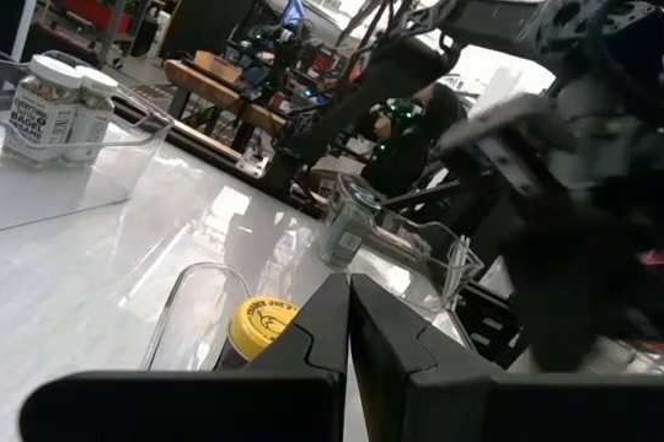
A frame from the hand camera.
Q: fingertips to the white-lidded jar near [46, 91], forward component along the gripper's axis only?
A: 32.6 centimeters
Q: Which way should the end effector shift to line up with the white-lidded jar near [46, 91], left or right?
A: left
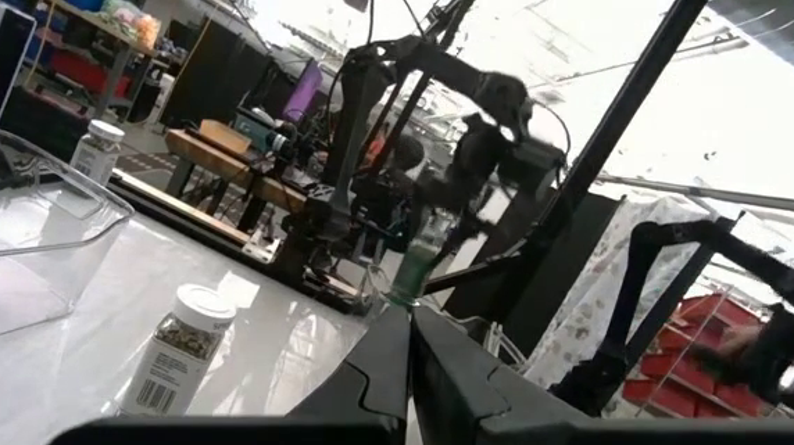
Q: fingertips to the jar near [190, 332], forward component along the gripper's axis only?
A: 17.7 centimeters
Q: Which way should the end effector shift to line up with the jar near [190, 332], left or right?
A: left
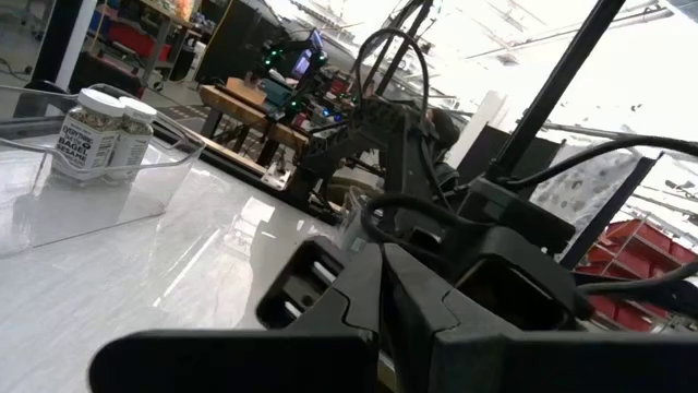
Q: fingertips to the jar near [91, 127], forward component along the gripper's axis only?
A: 31.3 centimeters
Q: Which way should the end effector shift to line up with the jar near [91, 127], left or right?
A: left
